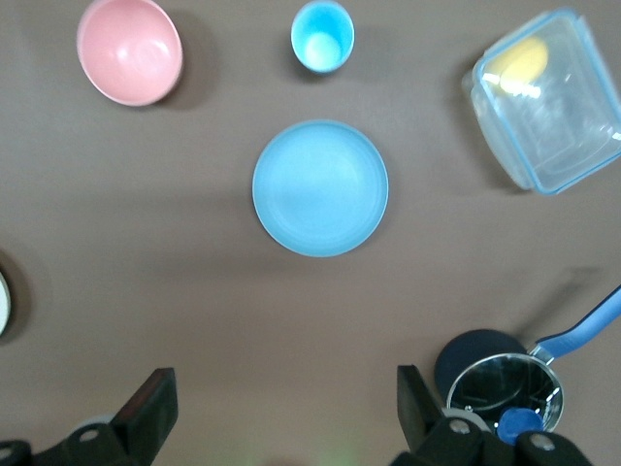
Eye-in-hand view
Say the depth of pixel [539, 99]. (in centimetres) About 48.2 centimetres.
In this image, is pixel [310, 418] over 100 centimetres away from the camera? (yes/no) No.
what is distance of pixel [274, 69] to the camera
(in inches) I'd say 21.1 inches.
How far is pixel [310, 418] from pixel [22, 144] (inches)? approx 25.5 inches
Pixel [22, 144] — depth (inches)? About 22.5 inches.
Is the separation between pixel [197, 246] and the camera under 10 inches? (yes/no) No.
